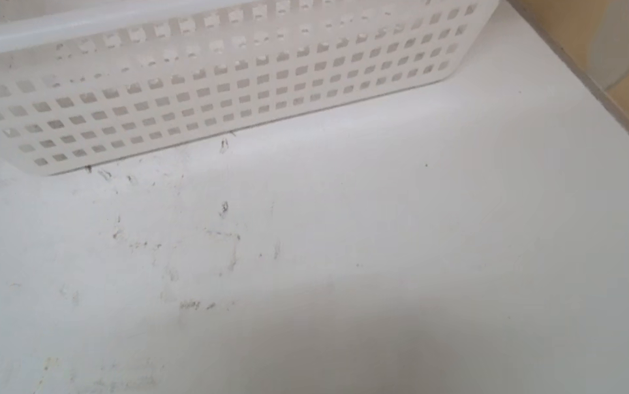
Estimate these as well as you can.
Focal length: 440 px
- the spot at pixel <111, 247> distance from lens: 21.8 centimeters.
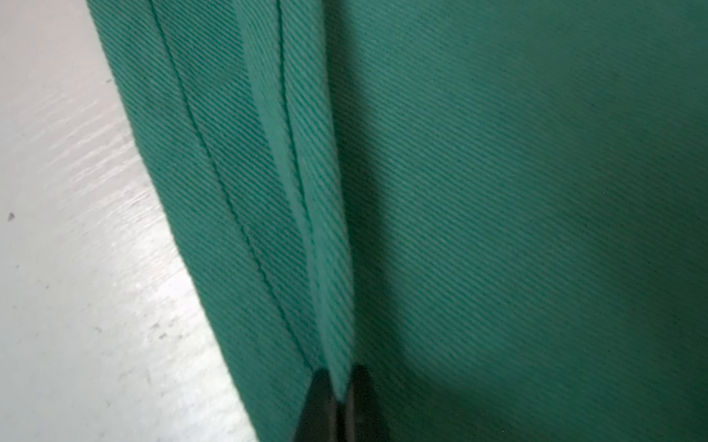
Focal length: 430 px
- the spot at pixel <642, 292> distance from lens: 10.6 centimeters.
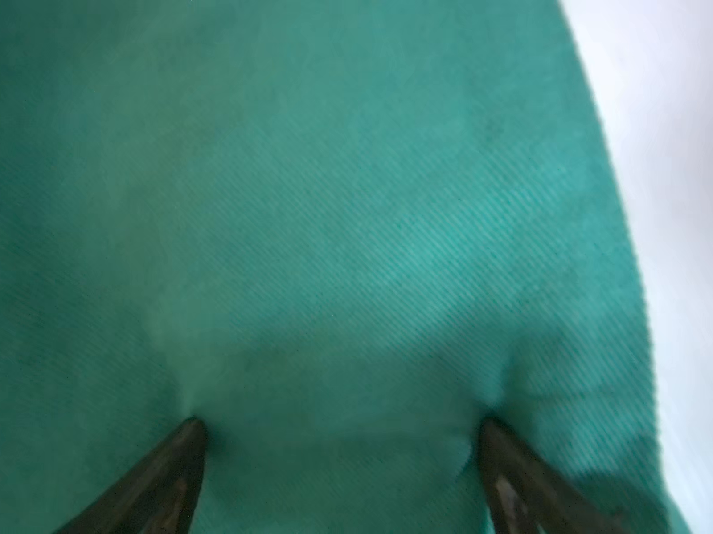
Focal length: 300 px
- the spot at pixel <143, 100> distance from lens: 8.5 centimeters.
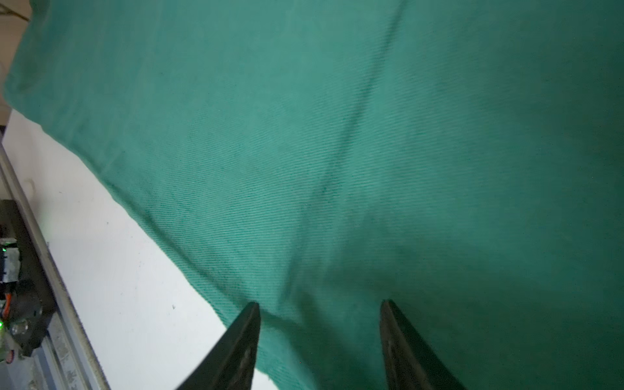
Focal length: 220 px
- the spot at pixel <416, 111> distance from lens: 9.7 centimeters.
